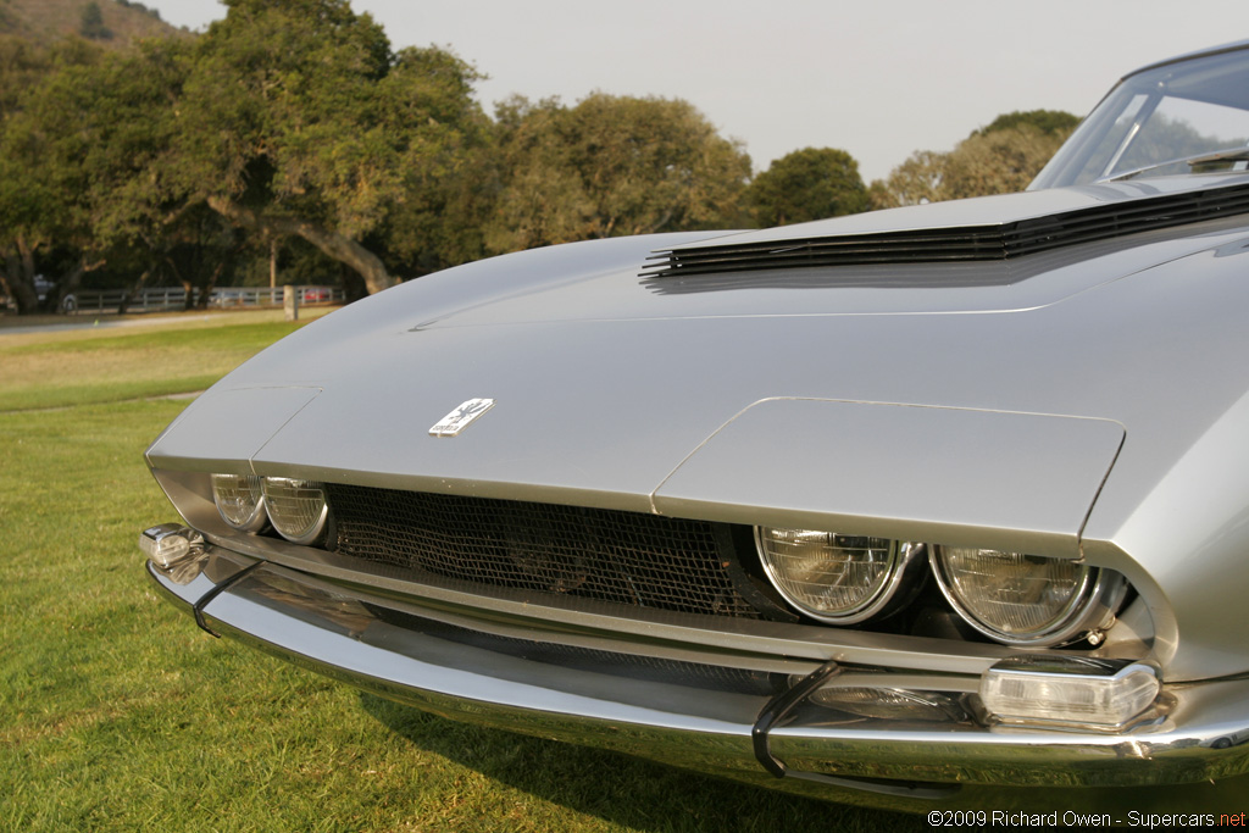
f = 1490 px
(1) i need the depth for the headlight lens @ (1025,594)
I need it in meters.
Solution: 1.26
